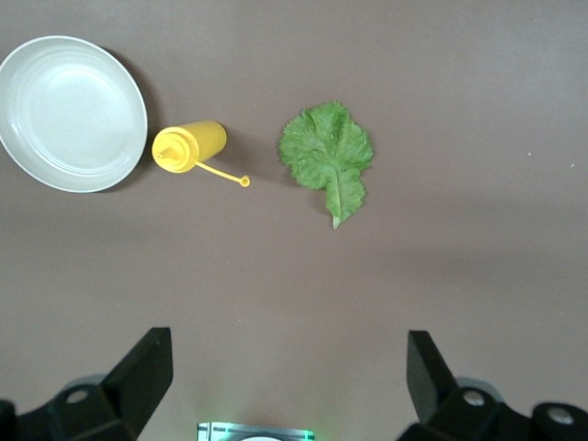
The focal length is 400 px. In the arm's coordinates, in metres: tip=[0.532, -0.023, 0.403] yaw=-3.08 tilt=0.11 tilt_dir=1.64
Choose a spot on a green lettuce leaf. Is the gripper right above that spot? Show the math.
Green lettuce leaf: pixel (325, 149)
Spot straight below the gripper: (308, 174)
Gap right in the image ≈ 0.023 m
Gap up in the image ≈ 0.033 m
Image right, in the arm's axes = (cos(yaw), sin(yaw)) = (cos(-3.08), sin(-3.08)) = (-0.998, -0.062)
Image up, in the arm's axes = (-sin(yaw), cos(yaw)) = (0.062, -0.998)
Move = gap right · image right + gap up · image up = 0.023 · (-0.998, -0.062) + 0.033 · (0.062, -0.998) = (-0.021, -0.034) m
Target = tip + move = (0.532, -0.023) + (-0.021, -0.034) = (0.511, -0.057) m
Distance to move = √((-0.021)² + (-0.034)²) = 0.040 m
Lined up (within 0.02 m)? 0.040 ≥ 0.02, so no
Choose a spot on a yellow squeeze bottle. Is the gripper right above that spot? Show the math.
Yellow squeeze bottle: pixel (179, 147)
Spot straight below the gripper: (308, 174)
Gap right in the image ≈ -0.125 m
Gap up in the image ≈ 0.053 m
Image right, in the arm's axes = (cos(yaw), sin(yaw)) = (cos(-3.08), sin(-3.08)) = (-0.998, -0.062)
Image up, in the arm's axes = (-sin(yaw), cos(yaw)) = (0.062, -0.998)
Move = gap right · image right + gap up · image up = -0.125 · (-0.998, -0.062) + 0.053 · (0.062, -0.998) = (0.128, -0.045) m
Target = tip + move = (0.532, -0.023) + (0.128, -0.045) = (0.660, -0.068) m
Distance to move = √(0.128² + (-0.045)²) = 0.136 m
Lined up (within 0.02 m)? 0.136 ≥ 0.02, so no
